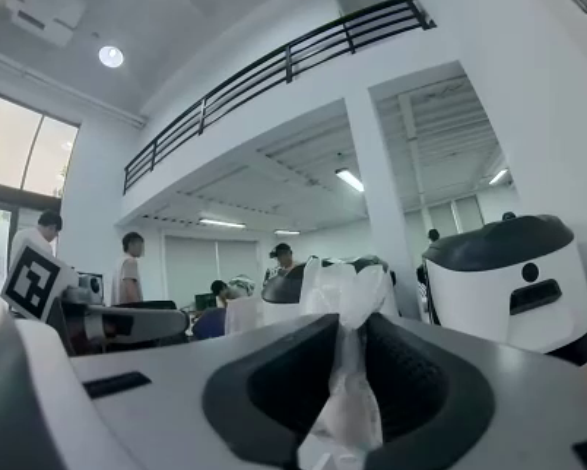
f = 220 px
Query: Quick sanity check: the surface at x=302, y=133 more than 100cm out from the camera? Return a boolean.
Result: True
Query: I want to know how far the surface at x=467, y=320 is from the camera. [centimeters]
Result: 48.7cm
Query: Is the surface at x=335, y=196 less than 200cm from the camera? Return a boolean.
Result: False
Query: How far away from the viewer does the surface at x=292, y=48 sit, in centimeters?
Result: 221.7cm
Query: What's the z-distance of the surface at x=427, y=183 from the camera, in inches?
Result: 167.9in
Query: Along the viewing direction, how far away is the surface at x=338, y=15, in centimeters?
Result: 208.0cm
